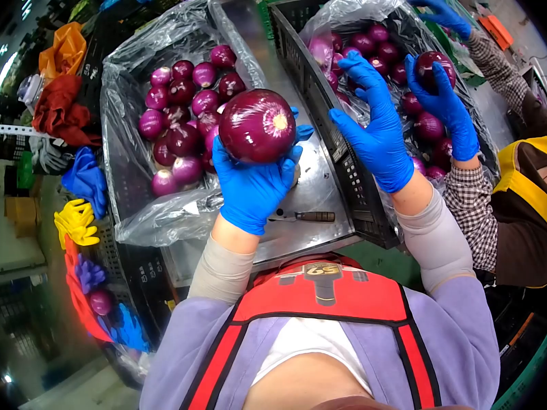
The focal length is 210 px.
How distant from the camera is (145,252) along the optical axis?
521 mm

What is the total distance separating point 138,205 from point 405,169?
0.550m

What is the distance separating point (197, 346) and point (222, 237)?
16.2cm

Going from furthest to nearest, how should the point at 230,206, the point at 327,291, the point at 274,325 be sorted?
the point at 230,206
the point at 327,291
the point at 274,325

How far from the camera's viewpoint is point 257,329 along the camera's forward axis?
202mm

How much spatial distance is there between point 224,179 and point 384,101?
218mm

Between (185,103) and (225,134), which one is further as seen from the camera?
(185,103)

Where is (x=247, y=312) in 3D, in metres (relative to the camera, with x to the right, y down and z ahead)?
(-0.030, 0.131, 0.230)

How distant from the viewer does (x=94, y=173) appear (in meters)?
0.409

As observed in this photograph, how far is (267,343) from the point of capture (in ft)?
0.617

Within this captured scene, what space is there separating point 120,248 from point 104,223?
0.283 ft

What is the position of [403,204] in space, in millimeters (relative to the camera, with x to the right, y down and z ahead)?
(169, -1, 235)

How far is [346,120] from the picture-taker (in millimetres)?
223

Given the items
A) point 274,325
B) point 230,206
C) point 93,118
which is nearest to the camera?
point 274,325

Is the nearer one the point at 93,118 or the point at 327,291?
the point at 327,291

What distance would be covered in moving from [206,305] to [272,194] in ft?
0.657

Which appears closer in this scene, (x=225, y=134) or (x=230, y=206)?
(x=225, y=134)

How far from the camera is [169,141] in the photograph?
1.415 feet

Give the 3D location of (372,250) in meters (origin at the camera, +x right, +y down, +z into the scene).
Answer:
(0.755, 0.344, 1.451)

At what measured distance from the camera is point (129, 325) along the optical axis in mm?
414

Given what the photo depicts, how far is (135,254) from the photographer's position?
1.567 ft

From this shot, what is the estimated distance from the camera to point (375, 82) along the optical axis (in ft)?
0.587

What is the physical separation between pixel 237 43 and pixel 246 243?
0.397m
